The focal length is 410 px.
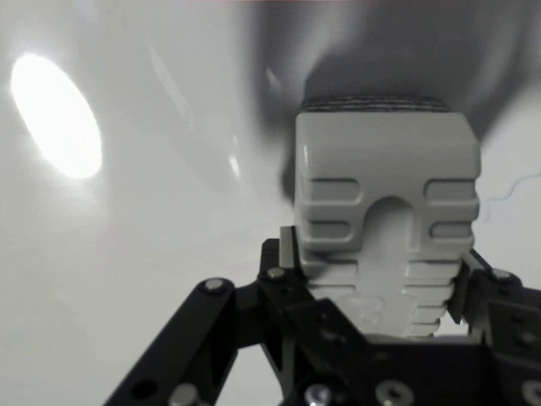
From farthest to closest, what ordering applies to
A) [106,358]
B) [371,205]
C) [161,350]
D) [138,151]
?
[106,358], [138,151], [371,205], [161,350]

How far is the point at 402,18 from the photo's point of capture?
13.9cm

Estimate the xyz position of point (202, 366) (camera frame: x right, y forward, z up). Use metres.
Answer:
(-0.015, 0.094, -0.037)

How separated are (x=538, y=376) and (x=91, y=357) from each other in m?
0.26

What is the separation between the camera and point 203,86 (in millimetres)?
151

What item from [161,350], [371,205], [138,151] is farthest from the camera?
[138,151]

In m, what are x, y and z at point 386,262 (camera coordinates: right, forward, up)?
(0.039, 0.135, -0.020)

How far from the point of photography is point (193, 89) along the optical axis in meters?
0.15

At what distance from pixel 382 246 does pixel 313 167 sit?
36 mm

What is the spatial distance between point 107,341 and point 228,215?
0.413ft

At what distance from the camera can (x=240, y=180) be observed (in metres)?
0.18

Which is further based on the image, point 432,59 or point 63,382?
point 63,382

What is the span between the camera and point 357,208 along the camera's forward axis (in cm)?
12.4

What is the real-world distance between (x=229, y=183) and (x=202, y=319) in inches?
3.40

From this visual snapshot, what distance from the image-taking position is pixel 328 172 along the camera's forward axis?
12.1 centimetres

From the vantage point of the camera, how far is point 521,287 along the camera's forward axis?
11.9 centimetres

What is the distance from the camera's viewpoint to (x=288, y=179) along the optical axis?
0.18 meters

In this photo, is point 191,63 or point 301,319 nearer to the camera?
point 301,319

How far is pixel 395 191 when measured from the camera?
4.83 inches

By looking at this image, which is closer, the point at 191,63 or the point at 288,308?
the point at 288,308

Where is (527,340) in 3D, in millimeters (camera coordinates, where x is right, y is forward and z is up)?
(58, 90, -31)

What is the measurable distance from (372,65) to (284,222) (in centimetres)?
8.3

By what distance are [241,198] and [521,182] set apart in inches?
5.26
